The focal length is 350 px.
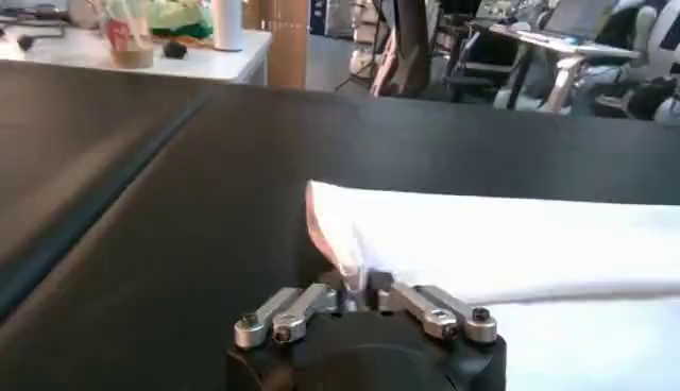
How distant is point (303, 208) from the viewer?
0.938ft

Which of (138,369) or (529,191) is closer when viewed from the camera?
(138,369)

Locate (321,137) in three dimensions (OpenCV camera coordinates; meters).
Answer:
(-0.018, -0.066, 0.398)

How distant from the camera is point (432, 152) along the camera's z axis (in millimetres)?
391

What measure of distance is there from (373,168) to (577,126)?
1.106ft

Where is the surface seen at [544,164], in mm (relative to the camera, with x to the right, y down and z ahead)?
(230, -35, 387)

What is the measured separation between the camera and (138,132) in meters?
0.368

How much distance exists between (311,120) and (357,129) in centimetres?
5.8

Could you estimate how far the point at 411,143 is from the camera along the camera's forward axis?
40.6cm

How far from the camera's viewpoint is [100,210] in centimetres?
26.1

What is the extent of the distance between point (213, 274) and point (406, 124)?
315 mm

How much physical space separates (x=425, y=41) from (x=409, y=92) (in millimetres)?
217

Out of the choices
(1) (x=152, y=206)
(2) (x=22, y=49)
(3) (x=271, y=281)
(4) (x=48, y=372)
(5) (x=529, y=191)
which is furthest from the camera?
(2) (x=22, y=49)

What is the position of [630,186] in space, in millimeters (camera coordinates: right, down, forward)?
(303, -10, 360)

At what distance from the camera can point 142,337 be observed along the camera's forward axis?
183 millimetres

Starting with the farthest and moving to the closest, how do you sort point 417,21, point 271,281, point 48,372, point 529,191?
1. point 417,21
2. point 529,191
3. point 271,281
4. point 48,372

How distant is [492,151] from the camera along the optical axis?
40.5 centimetres

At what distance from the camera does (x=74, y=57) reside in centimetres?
59.0

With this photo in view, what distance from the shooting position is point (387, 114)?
0.474 meters

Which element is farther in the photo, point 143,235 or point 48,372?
point 143,235

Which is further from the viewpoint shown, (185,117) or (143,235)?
(185,117)

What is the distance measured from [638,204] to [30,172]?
0.542m

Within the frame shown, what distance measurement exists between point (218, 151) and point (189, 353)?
0.216m
